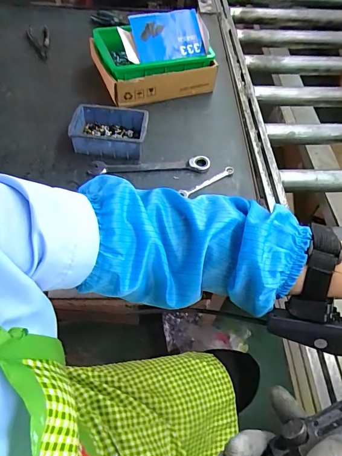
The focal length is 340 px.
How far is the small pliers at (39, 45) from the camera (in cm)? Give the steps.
Opposite edges: (44, 25), (44, 61)
True size across the line of sight ~ 9.0 cm
Size in the image = 61 - 25 = 36 px
Distance from the camera = focal length * true size / size in the image = 340 * 9.0 / 36 = 85.0 cm
